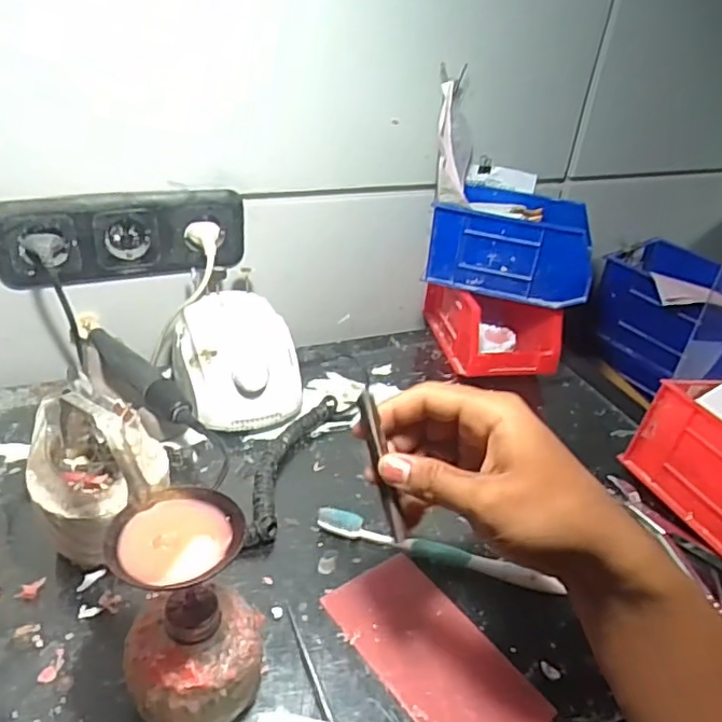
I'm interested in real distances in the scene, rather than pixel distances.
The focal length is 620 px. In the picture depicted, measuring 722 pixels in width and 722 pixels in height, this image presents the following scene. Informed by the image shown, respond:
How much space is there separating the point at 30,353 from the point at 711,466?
0.602 meters

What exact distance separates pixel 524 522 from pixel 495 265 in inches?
14.46

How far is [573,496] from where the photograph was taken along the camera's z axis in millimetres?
316

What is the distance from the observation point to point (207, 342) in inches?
21.89

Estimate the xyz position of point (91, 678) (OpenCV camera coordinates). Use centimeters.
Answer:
(-15.9, 18.7, 36.6)

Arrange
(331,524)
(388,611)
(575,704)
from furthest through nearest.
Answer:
1. (331,524)
2. (388,611)
3. (575,704)

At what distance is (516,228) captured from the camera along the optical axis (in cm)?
60.2

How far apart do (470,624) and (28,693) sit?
270 millimetres

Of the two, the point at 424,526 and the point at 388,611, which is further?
the point at 424,526

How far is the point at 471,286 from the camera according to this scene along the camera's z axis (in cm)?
64.5

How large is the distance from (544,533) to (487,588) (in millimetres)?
152

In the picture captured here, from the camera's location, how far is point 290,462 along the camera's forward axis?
540 mm

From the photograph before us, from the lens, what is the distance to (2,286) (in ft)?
1.841

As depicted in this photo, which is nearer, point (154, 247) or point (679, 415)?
point (679, 415)

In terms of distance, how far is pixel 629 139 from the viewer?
999 mm

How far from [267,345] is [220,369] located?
0.050 metres

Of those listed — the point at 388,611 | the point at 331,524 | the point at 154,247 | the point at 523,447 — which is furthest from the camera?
the point at 154,247

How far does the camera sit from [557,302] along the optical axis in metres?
0.621

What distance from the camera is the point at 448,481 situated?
32.9 cm

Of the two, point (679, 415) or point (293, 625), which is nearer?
point (293, 625)

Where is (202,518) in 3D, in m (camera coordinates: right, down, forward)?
(-0.089, 0.088, 0.347)

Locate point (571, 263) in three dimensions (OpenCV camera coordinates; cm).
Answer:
(20.2, -9.4, 59.6)

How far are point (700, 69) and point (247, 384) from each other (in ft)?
2.660
